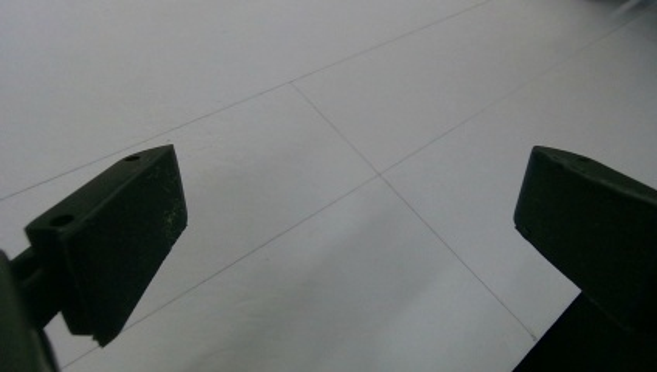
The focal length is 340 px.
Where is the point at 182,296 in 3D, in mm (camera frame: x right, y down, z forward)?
(-64, 48, 147)

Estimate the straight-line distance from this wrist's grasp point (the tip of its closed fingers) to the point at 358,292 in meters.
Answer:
0.072

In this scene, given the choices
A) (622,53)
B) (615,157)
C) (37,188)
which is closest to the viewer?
(37,188)

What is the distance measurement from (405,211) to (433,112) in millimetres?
82

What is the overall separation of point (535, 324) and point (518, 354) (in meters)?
0.017

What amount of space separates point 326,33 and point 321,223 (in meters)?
0.168

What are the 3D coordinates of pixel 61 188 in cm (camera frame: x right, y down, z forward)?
(-13.7, 0.1, 17.1)

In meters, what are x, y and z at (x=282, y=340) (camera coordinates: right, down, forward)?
(-0.019, 0.065, 0.141)

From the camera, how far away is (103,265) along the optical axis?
61mm

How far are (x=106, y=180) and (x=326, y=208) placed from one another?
0.118 metres

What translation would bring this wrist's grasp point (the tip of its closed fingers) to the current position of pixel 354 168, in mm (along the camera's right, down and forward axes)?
(10, -6, 86)

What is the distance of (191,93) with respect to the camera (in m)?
0.216

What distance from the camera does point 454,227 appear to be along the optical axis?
178mm

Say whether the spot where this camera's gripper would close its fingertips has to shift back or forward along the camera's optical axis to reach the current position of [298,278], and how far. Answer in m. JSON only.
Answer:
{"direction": "forward", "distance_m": 0.048}

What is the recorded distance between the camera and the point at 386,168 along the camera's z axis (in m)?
0.196

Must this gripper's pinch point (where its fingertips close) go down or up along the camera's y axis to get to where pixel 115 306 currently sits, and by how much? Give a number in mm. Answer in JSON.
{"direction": "down", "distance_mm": 28}

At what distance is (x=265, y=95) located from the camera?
22.1 centimetres

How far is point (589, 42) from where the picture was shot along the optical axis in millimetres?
287

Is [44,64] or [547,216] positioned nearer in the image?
[547,216]

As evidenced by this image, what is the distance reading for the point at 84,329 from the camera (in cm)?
6.0

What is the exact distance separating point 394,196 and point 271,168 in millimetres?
70

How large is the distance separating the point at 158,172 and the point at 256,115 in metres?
0.138

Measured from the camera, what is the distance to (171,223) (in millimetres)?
85

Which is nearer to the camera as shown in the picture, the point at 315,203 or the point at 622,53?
the point at 315,203

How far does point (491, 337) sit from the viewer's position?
0.488 feet

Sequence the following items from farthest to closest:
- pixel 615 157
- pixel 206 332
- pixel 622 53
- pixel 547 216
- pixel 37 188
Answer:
pixel 622 53 > pixel 615 157 > pixel 37 188 > pixel 206 332 > pixel 547 216
